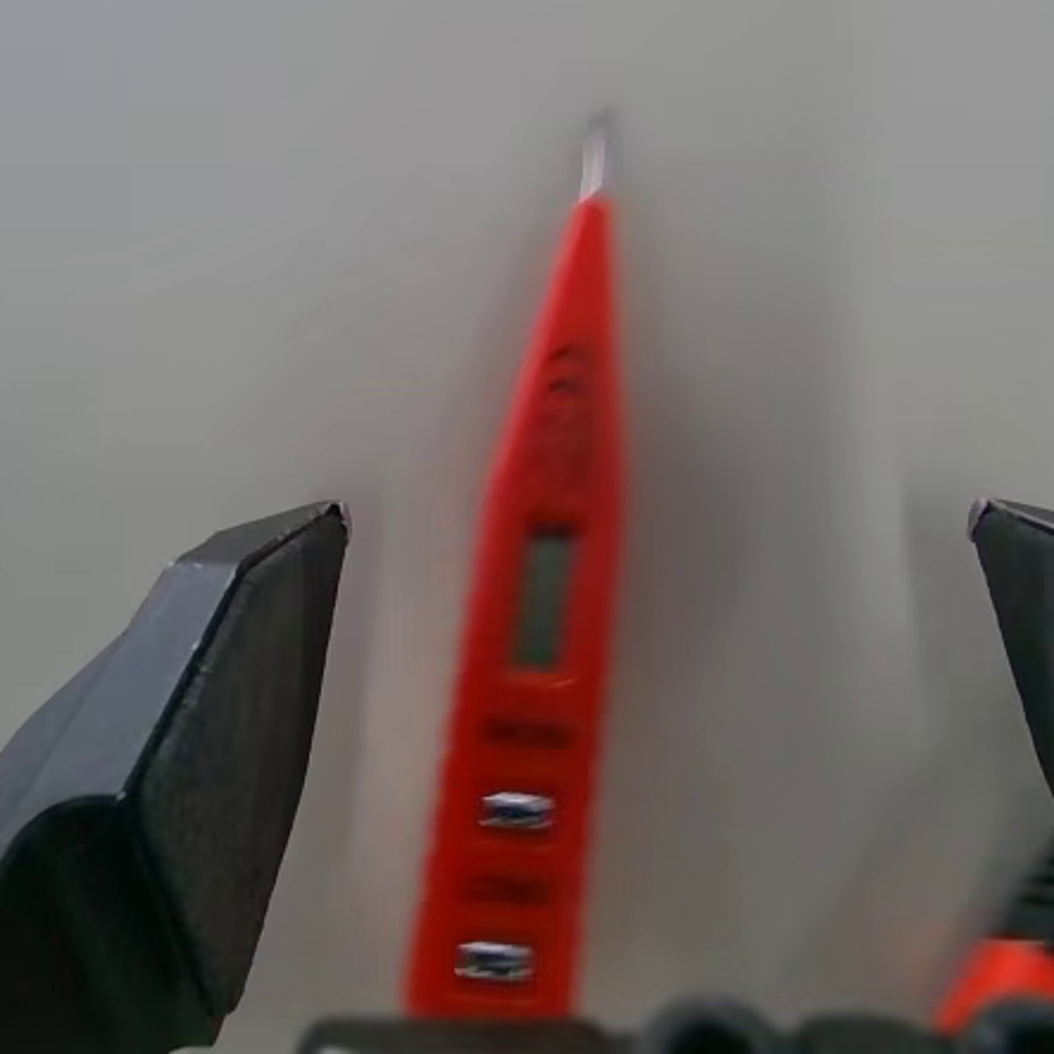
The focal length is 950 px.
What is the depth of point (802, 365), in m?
0.126
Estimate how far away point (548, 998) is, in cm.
9.5
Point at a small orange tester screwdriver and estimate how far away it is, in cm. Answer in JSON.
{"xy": [496, 940], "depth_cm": 9.6}
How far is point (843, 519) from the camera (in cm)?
12.1
